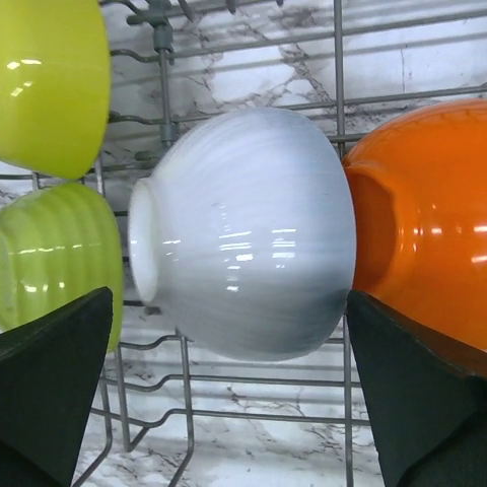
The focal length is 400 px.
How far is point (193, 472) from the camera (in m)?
0.321
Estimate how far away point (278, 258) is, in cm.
13.7
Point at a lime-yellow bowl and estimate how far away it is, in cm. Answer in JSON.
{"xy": [51, 248], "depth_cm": 19.6}
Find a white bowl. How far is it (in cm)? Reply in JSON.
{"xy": [241, 228], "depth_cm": 13.9}
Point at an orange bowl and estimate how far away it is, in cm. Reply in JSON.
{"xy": [459, 183], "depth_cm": 14.1}
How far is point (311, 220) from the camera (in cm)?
13.8
